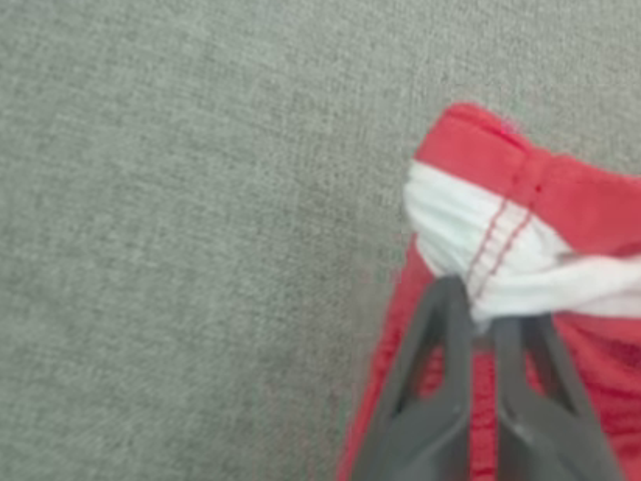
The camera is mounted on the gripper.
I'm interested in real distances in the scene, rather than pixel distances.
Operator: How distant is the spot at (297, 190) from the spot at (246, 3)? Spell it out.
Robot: Four centimetres
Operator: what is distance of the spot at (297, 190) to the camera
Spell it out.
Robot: Fifteen centimetres
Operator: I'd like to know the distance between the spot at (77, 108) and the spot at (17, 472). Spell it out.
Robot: Six centimetres
